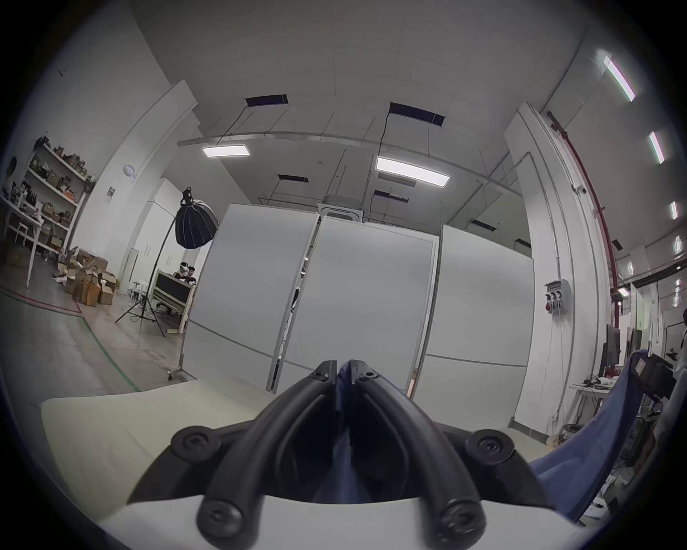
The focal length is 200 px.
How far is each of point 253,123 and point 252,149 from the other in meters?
1.254

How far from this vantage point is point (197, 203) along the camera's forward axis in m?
2.512

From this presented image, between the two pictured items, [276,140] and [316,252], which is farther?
[276,140]

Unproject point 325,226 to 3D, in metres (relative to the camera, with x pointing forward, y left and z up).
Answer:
(1.672, 0.155, 0.419)

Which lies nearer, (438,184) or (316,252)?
(316,252)

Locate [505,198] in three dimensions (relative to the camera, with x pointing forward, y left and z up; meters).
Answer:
(4.605, -4.924, 2.345)

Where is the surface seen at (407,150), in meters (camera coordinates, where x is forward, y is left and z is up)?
(3.409, -1.271, 2.485)

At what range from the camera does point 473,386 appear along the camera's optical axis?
128.1 cm

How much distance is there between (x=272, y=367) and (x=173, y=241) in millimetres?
5790

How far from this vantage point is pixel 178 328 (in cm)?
275.3

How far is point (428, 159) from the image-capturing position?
347.5cm

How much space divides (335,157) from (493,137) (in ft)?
14.498

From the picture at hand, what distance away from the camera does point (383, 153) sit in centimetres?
387.8

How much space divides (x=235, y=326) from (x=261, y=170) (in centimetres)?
715.4

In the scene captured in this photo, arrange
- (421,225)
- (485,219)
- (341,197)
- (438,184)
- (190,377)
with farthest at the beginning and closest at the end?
(421,225) → (485,219) → (341,197) → (438,184) → (190,377)

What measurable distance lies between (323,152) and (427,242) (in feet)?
17.186

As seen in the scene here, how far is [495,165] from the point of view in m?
3.798

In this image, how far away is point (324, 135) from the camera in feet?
11.708

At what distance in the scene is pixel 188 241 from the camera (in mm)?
2578

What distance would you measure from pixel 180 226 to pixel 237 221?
5.688 feet

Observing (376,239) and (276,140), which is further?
(276,140)

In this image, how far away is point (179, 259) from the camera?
501.7 centimetres

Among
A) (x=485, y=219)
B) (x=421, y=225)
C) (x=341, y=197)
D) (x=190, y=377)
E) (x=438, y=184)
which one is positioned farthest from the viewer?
(x=421, y=225)
